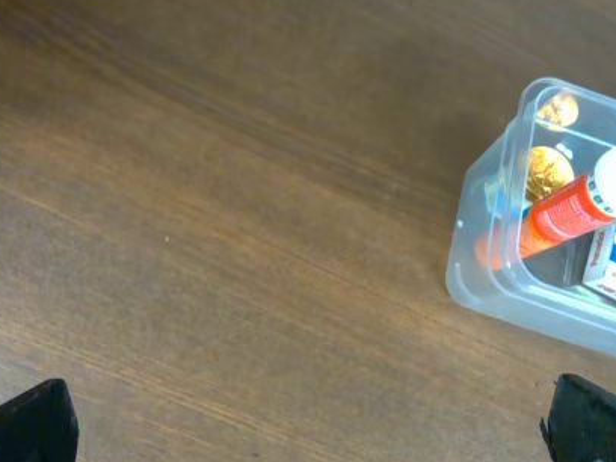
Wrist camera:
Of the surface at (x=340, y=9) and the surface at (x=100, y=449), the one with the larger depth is the surface at (x=340, y=9).
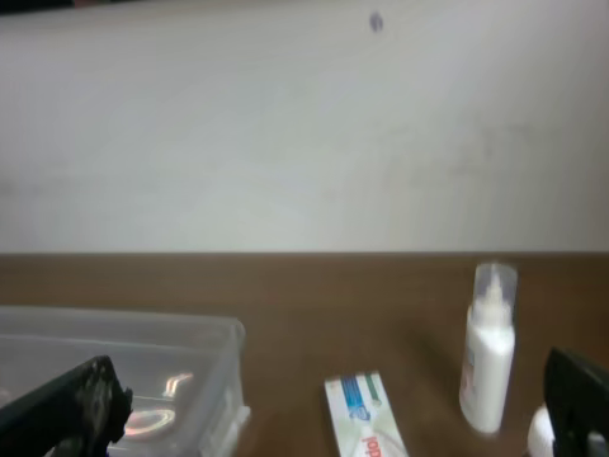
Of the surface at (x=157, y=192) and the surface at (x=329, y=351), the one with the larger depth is the surface at (x=157, y=192).
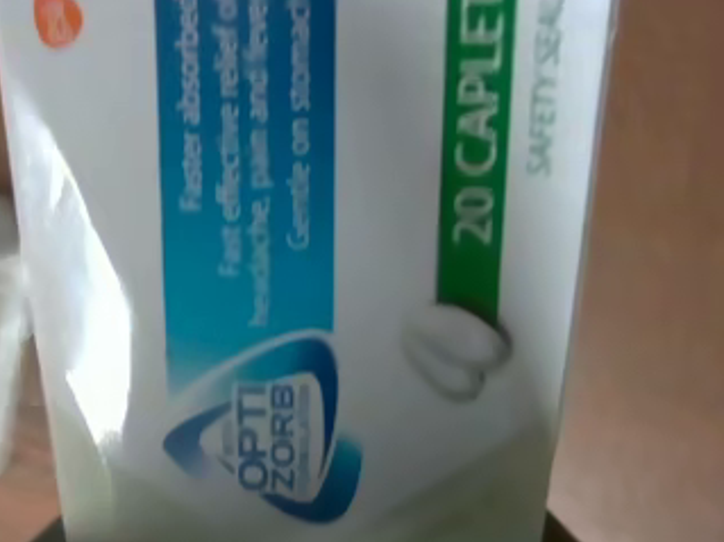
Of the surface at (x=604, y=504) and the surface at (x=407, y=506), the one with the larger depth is the surface at (x=604, y=504).
